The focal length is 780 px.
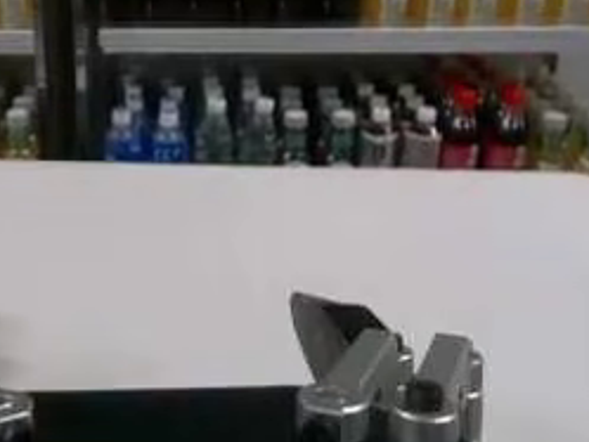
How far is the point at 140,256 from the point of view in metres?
0.491

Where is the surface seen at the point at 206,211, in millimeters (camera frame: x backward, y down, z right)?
(-551, -7, -62)

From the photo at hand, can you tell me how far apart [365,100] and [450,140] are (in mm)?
162

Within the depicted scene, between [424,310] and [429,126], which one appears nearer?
[424,310]

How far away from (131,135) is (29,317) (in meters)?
0.928

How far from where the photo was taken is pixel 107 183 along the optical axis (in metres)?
0.573

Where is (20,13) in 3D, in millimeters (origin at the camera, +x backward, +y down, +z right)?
(-1205, -341, -446)

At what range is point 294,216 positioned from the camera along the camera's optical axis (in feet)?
1.824

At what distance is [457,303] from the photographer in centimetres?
48.4

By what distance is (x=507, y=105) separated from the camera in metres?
1.413

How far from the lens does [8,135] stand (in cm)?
129.1

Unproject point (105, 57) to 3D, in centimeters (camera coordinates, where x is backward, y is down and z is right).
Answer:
(-126.1, -27.2, -31.4)

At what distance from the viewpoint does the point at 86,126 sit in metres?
1.235

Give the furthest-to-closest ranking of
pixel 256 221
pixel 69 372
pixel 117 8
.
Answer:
1. pixel 117 8
2. pixel 256 221
3. pixel 69 372

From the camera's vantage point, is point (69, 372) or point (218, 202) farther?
point (218, 202)

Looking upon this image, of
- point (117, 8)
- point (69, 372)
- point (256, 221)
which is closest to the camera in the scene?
point (69, 372)

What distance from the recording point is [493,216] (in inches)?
22.87

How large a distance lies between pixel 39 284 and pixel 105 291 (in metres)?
0.041

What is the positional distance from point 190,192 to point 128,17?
769 mm

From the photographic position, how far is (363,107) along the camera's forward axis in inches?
56.56

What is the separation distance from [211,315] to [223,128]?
91.5cm

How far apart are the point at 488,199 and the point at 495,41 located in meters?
0.793

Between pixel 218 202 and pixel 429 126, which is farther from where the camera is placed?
pixel 429 126
